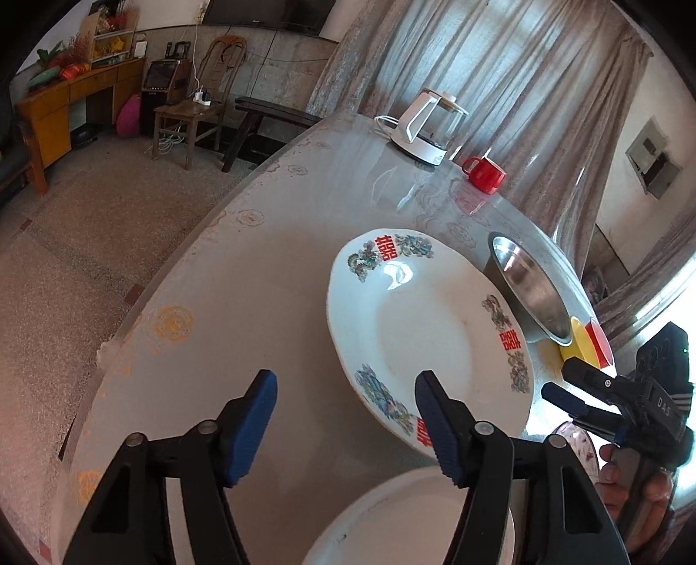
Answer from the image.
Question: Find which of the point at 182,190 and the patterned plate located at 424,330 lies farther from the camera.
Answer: the point at 182,190

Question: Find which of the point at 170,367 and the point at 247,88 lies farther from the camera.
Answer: the point at 247,88

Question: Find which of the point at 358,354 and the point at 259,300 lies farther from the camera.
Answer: the point at 259,300

